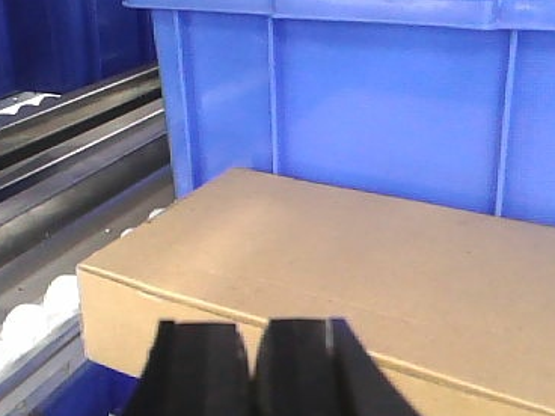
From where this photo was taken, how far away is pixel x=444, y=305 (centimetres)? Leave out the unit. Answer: 32.5
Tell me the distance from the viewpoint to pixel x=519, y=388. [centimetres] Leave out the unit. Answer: 27.5
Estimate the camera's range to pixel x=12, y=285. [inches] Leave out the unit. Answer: 19.4
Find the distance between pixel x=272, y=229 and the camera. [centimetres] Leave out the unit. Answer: 39.2
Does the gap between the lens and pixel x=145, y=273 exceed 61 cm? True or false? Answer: false
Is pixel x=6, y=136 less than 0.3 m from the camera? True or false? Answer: false
